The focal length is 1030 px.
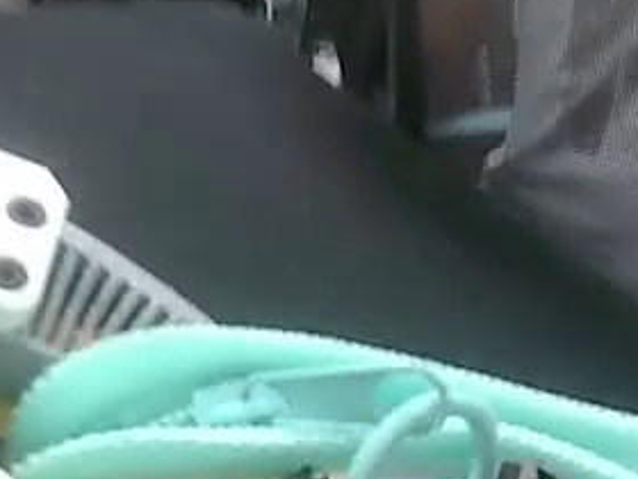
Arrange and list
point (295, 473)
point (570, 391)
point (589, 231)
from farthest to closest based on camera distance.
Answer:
point (589, 231) → point (570, 391) → point (295, 473)

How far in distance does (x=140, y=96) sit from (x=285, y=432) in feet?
1.674

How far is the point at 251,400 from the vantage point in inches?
5.26

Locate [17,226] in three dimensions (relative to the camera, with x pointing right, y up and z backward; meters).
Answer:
(-0.039, 0.001, -0.141)

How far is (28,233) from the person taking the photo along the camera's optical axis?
0.141 m

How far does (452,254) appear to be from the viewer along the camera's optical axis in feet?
1.798

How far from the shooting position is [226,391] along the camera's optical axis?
5.27 inches

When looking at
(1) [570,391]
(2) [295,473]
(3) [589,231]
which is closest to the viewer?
(2) [295,473]

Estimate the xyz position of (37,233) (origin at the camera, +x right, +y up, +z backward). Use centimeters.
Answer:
(-3.7, 0.1, -14.2)

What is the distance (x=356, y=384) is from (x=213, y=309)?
0.335m

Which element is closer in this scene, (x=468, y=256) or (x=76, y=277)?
(x=76, y=277)

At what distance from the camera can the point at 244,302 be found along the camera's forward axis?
473 millimetres

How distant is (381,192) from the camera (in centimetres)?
58.9

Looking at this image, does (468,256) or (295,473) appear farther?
(468,256)

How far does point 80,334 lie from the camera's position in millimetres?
153

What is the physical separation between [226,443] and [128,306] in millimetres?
36

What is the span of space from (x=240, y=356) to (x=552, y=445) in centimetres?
4.5

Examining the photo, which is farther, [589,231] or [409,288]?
[589,231]

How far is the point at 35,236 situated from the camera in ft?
0.465

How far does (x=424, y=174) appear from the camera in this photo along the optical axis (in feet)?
2.035

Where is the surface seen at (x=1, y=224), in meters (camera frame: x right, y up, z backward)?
(-0.041, 0.002, -0.139)

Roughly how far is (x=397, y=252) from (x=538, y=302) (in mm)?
78

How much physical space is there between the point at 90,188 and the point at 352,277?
0.448 feet
